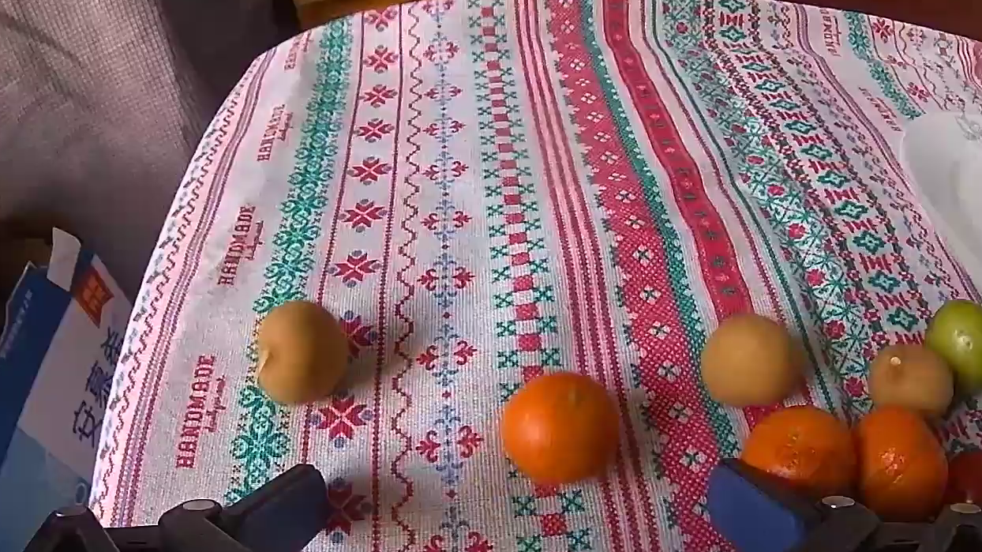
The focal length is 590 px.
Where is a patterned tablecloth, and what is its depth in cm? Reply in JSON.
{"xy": [485, 161], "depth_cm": 23.7}
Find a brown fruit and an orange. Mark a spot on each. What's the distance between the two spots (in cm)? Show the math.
Brown fruit: at (301, 351), depth: about 15.8 cm
Orange: at (560, 426), depth: about 14.2 cm
Offset in the image plane: about 7.3 cm
Depth offset = 15.8 - 14.2 = 1.6 cm
Total distance = sqrt(offset in the image plane^2 + depth offset^2) = sqrt(7.3^2 + 1.6^2) = 7.5 cm
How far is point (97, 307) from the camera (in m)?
0.360
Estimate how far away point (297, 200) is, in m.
0.224
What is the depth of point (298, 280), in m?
0.197
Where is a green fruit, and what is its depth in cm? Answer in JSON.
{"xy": [966, 335], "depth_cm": 15.2}
